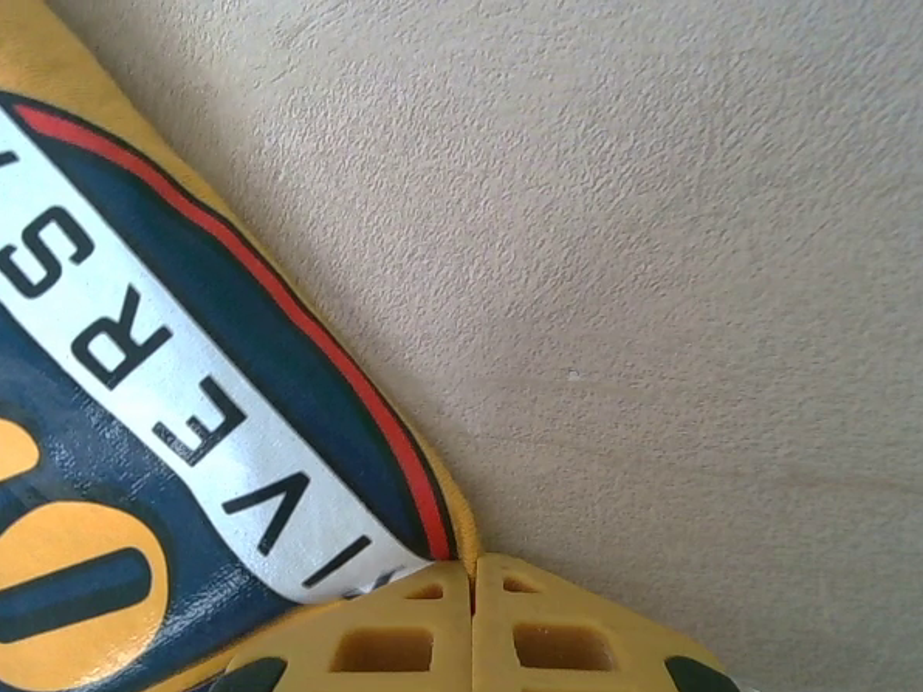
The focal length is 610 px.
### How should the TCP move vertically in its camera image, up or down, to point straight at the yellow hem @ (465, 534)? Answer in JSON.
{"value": "up"}

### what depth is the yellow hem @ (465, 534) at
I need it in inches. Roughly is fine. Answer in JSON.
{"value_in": 3}

